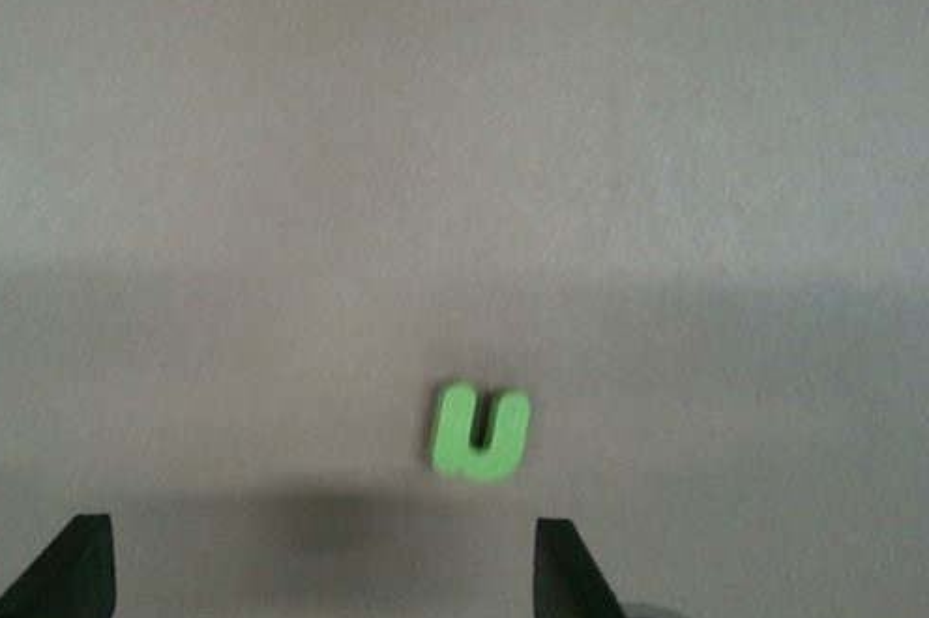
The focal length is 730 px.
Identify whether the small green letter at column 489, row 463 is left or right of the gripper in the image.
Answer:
Confirmed: right.
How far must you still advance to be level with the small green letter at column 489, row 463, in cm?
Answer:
2.6 cm along the approach axis.
